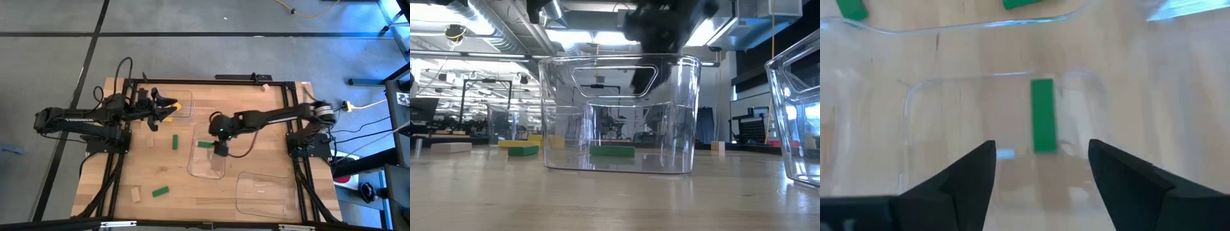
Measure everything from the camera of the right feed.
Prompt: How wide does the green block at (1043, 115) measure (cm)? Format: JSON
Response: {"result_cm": 2.7}

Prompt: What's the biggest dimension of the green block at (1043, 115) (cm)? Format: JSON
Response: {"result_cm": 8.6}

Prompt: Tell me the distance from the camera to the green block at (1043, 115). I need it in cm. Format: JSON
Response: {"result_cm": 23.3}

